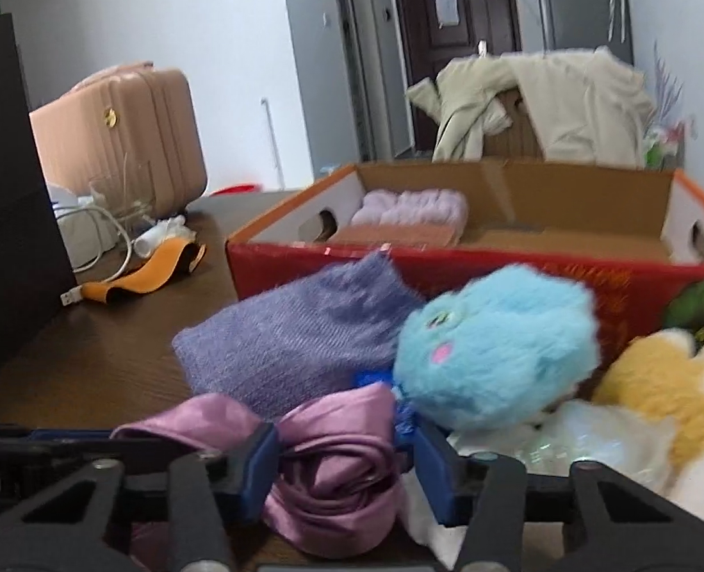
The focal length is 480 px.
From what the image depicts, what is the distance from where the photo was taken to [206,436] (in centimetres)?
15.3

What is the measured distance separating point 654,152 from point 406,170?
5.310ft

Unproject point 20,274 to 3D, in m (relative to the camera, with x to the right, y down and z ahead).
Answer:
(-0.320, -0.017, 0.382)

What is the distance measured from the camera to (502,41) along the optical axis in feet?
12.93

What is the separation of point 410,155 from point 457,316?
4.63 m

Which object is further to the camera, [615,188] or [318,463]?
[615,188]

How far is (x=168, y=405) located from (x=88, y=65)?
12.808ft

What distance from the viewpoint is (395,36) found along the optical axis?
4194 mm

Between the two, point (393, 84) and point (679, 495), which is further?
point (393, 84)

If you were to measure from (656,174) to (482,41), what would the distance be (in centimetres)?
439.7

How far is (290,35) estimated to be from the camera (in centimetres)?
252.5

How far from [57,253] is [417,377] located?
425 mm

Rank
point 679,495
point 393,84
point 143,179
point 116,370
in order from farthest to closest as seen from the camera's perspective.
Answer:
point 393,84 → point 143,179 → point 116,370 → point 679,495

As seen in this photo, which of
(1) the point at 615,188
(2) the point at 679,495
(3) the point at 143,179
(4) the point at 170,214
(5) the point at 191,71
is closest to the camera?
(2) the point at 679,495

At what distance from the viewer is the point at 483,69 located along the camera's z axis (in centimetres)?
101.7

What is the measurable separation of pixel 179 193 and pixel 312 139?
233.9 centimetres

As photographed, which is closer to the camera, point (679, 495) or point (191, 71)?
point (679, 495)

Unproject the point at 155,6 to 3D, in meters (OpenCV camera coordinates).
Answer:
(-1.337, -1.961, 2.680)

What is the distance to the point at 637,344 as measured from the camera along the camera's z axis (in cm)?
17.3

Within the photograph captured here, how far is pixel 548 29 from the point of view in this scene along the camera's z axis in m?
2.42

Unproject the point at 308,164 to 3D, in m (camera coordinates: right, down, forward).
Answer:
(-0.267, -0.753, 2.878)

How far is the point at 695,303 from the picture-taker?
20.0 centimetres

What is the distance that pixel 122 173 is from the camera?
57.9 cm
